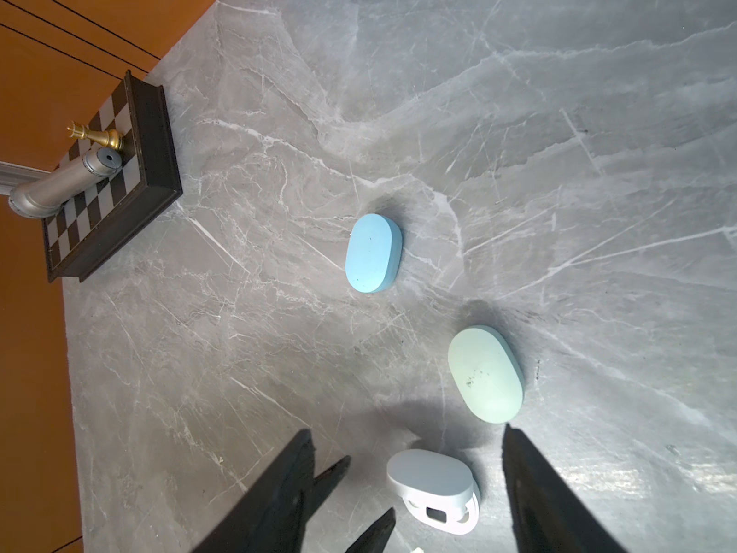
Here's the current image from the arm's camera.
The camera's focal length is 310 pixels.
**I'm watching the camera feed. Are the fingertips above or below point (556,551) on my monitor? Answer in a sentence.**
The fingertips appear above point (556,551) in the picture.

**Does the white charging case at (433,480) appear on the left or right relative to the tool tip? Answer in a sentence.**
With respect to the fingers, the white charging case at (433,480) is located on the right.

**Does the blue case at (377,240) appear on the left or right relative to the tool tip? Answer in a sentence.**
With respect to the fingers, the blue case at (377,240) is located on the left.

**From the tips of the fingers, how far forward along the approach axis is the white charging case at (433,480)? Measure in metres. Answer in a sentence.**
The approach depth from the fingertips to the white charging case at (433,480) is about 0.060 m.

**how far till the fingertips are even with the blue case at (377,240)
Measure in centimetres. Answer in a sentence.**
Ignoring sideways offset, the blue case at (377,240) is ahead of the fingertips along the gripper's pointing direction by 16.2 cm.

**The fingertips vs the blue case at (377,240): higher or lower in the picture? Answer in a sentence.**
The fingertips are lower in the picture.

